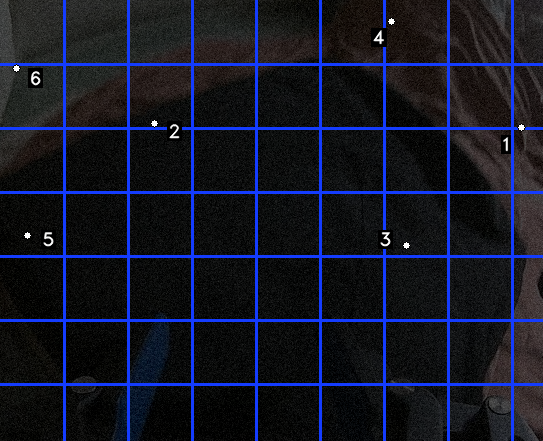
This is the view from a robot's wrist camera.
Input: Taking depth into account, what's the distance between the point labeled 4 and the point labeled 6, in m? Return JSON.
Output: {"estimate_m": 0.576}
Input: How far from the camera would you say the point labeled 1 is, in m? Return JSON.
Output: {"estimate_m": 0.509}
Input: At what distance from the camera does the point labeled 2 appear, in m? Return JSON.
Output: {"estimate_m": 0.205}
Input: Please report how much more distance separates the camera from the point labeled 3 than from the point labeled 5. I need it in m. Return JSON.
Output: {"estimate_m": 0.062}
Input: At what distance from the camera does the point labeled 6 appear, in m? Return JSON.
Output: {"estimate_m": 0.285}
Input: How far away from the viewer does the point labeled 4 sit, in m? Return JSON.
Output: {"estimate_m": 0.523}
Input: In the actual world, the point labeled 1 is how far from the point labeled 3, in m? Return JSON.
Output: {"estimate_m": 0.533}
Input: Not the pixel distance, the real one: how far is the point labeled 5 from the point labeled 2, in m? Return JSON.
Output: {"estimate_m": 0.109}
